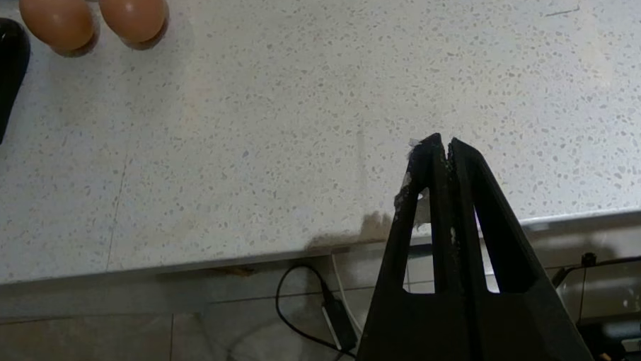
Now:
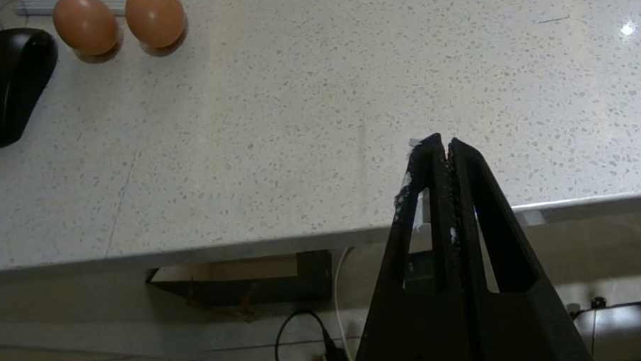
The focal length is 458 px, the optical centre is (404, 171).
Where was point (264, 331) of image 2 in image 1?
[264, 284]
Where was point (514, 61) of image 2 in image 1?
[519, 60]
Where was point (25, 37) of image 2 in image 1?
out of view
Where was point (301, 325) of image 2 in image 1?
[300, 278]
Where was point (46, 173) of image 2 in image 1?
[34, 181]
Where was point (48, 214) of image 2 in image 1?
[42, 226]
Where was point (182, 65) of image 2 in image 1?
[166, 60]
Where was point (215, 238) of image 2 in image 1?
[216, 252]
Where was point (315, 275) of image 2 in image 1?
hidden
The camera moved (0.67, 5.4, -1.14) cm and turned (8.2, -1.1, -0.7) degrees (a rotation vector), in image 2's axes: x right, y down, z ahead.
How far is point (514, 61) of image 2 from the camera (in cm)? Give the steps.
Same point in image 1: (519, 60)
Lens distortion: small
Without the rotation = (519, 60) rotated by (-8.2, 1.1, 0.7) degrees = (526, 129)
Disparity in y = 129 - 61 = 68 px
Pixels from centre = 129 - 171 = -42 px
Depth = (focal length × move down - pixels from centre × move ahead) / disparity = (458 × 5.4 - (-42) × (-1.14)) / 68 = (2473.2 - 47.88) / 68 = 2425.32 / 68 = 35.7 cm
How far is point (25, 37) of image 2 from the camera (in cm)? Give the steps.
Same point in image 1: out of view, so can't triangulate
Depth by eye ≈ 39.9 cm
